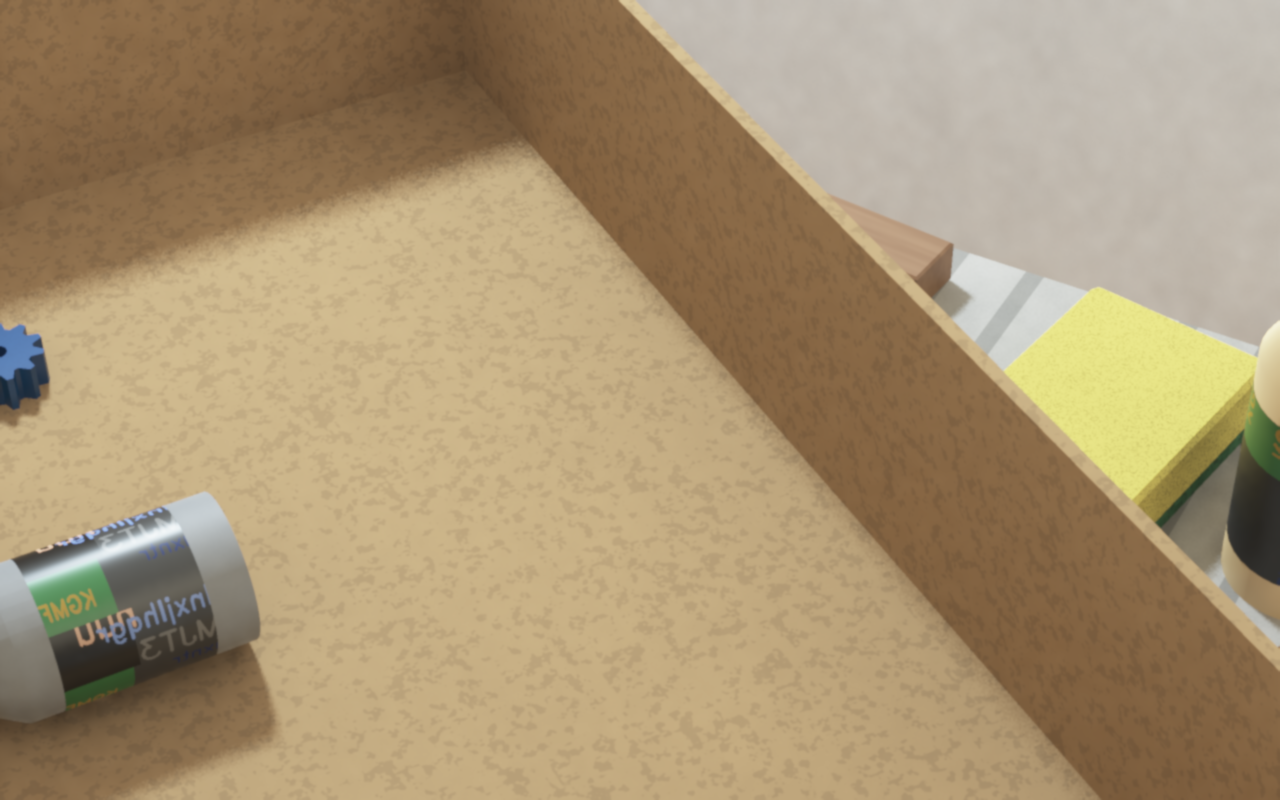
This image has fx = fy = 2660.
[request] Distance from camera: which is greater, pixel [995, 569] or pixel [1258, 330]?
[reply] Pixel [1258, 330]
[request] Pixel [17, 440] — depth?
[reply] 38.5 inches
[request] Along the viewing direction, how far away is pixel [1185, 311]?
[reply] 55.7 inches
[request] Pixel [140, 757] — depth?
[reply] 33.9 inches
